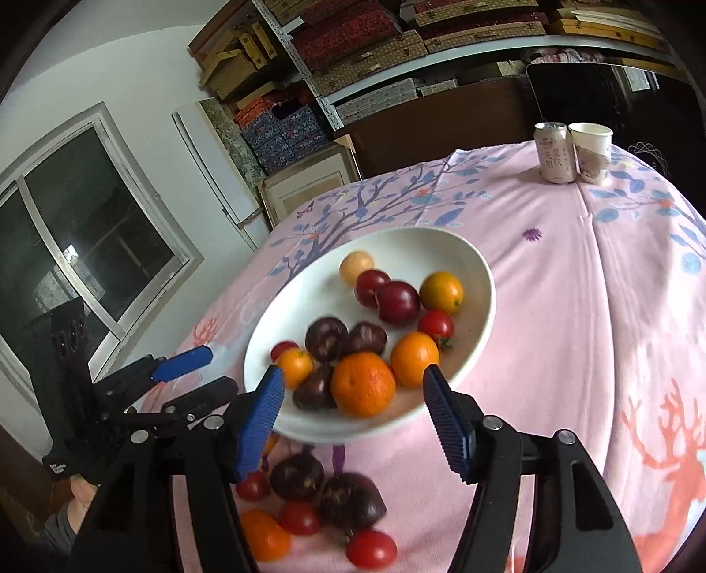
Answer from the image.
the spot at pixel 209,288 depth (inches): 50.9
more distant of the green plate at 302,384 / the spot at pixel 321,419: not found
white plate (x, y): 459,251
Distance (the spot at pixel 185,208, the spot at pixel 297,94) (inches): 36.7
